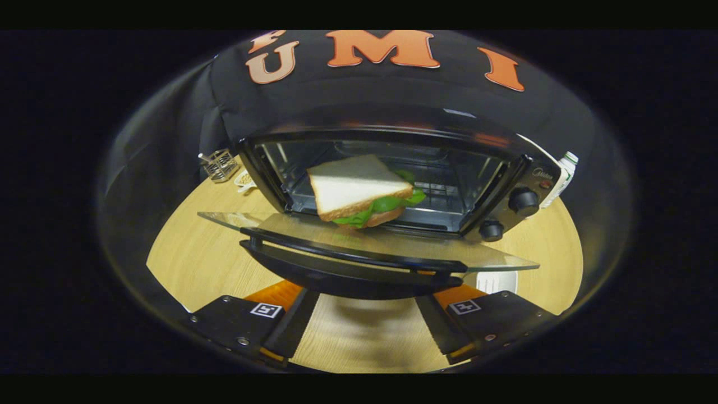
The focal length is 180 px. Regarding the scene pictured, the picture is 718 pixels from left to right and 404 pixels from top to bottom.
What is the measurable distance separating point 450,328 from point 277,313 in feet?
0.28

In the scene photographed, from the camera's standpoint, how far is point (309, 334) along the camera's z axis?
0.17 m

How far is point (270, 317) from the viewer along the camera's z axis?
64 mm

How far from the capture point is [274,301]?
0.09m

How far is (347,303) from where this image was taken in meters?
0.20

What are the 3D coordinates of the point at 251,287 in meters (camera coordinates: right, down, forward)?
(-0.177, 0.141, 0.224)

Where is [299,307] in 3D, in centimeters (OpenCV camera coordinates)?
(-3.8, 6.6, 8.9)

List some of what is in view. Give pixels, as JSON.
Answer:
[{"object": "sandwich", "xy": [362, 191]}]

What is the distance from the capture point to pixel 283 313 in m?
0.08

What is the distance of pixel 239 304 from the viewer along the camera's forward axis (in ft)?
0.22

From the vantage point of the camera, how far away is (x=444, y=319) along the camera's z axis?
7.1cm

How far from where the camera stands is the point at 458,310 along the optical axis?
0.231ft

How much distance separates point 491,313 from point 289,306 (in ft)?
0.36
